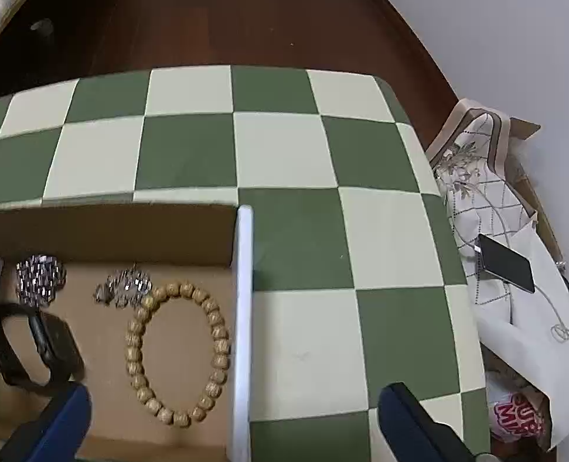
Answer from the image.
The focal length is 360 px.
Q1. How far is the point at <109, 389> from me, looking through this camera? Measure in inches.
A1. 7.0 in

Q2. Which sits closer to the camera, the point at <268, 190> or the point at <268, 30>, in this frame?
A2. the point at <268, 190>

Q3. Say whether the point at <473, 438> is located less than 12 in from the camera that shot this. (Y/N)
A3. Y

Q4. Is the distance from the camera to the point at <226, 236> greater than the distance to the point at <16, 102>? (Y/N)
A4. N

Q5. I'm wondering how far the point at <16, 102> is from the point at <109, 389>. Measure in inches.
A5. 11.7 in

